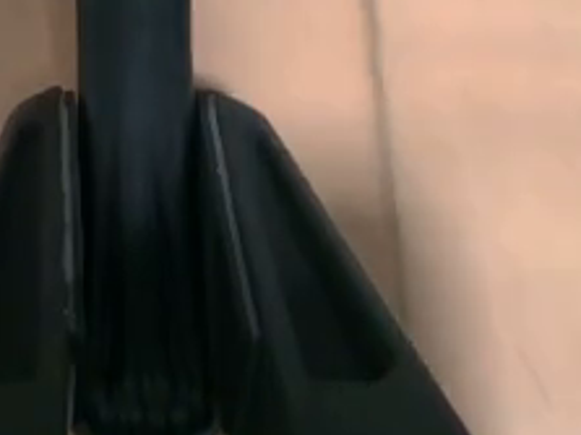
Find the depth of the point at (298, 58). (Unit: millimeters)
Approximately 155 millimeters.

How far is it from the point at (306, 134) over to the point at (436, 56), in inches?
Approximately 1.2 inches.

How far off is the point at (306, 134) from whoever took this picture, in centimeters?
Approximately 15.1 centimeters.

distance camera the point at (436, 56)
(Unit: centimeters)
Approximately 16.2 centimeters.

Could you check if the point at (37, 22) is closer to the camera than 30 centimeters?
Yep.

